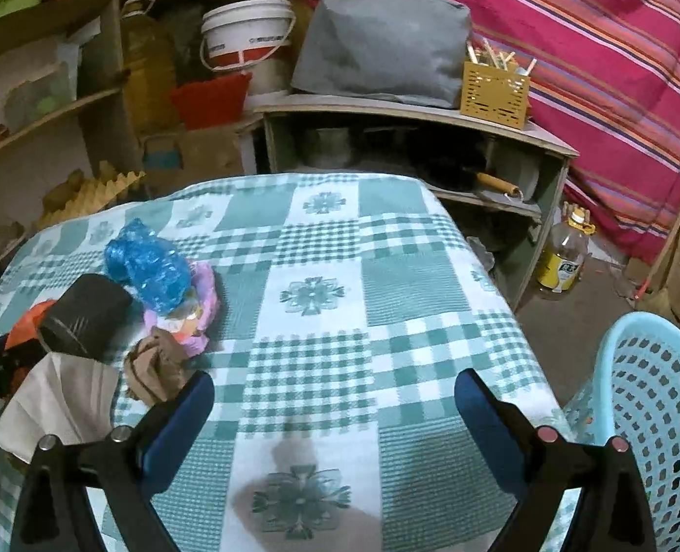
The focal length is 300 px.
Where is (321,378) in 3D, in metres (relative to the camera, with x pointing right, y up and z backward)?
(-0.011, -0.063, -0.176)

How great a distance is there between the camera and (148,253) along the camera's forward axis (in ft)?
0.705

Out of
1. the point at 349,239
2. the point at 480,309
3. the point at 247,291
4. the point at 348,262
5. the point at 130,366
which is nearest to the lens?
the point at 130,366

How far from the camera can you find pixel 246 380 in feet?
0.574

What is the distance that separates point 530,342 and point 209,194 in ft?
2.994

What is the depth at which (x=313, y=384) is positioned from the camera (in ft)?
0.568

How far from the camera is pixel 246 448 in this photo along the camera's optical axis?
0.140 m

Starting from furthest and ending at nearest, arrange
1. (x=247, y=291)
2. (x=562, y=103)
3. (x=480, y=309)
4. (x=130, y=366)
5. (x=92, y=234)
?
1. (x=562, y=103)
2. (x=92, y=234)
3. (x=247, y=291)
4. (x=480, y=309)
5. (x=130, y=366)

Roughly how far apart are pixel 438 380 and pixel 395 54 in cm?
70.3

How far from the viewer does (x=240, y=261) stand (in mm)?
268

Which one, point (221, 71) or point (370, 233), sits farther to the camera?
point (221, 71)

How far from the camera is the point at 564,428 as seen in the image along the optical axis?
0.130m

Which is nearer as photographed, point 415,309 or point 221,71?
point 415,309

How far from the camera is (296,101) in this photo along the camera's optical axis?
2.125ft

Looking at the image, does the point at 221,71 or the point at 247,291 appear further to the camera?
the point at 221,71

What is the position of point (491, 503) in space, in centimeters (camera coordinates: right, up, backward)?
(8.0, -11.6, -10.7)

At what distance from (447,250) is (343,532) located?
24.1 cm

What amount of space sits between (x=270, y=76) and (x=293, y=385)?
35.60 inches

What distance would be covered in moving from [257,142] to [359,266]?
58.1 cm

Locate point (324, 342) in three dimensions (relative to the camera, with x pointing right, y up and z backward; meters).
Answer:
(-0.011, -0.045, -0.198)

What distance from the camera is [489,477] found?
0.392 ft

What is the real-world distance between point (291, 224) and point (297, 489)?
0.254 meters

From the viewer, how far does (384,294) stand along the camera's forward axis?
230 mm
